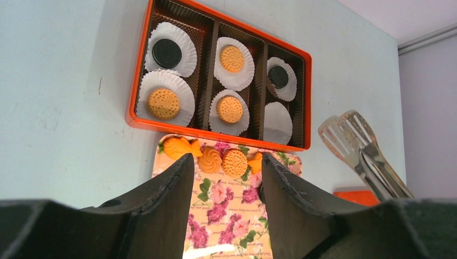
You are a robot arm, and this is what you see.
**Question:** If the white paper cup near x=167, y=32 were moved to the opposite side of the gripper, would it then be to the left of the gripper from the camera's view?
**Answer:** No

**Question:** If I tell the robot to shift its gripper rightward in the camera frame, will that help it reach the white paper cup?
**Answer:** No

